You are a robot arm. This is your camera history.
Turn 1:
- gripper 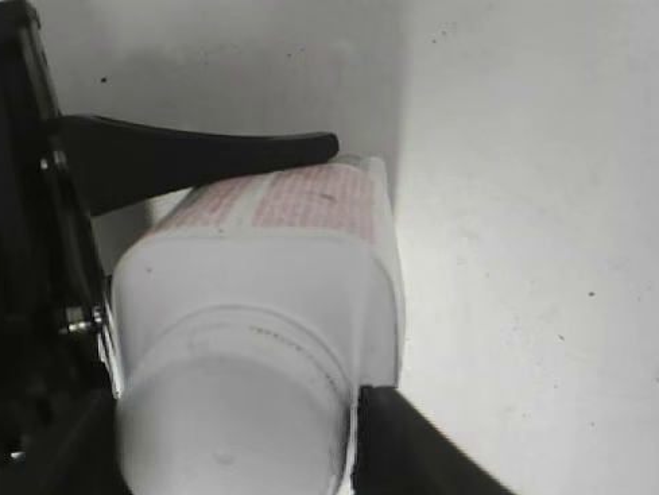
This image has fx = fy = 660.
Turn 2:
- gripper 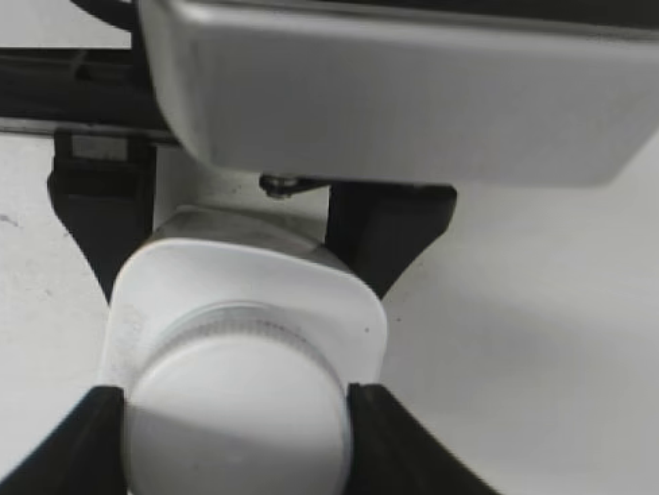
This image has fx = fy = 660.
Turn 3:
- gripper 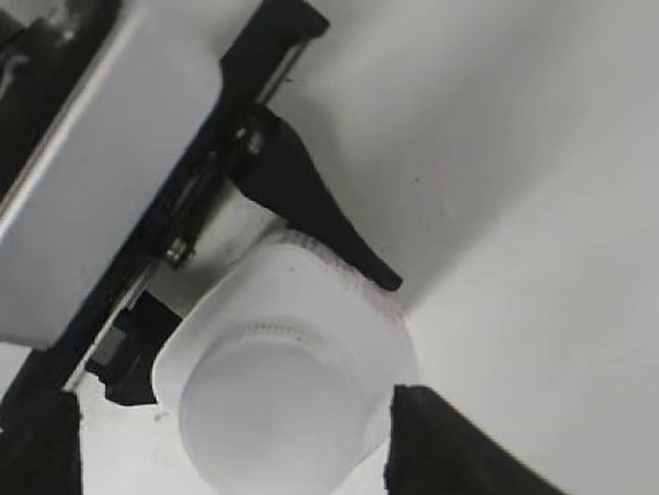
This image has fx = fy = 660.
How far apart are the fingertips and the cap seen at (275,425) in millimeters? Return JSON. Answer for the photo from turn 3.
{"value_mm": 15}
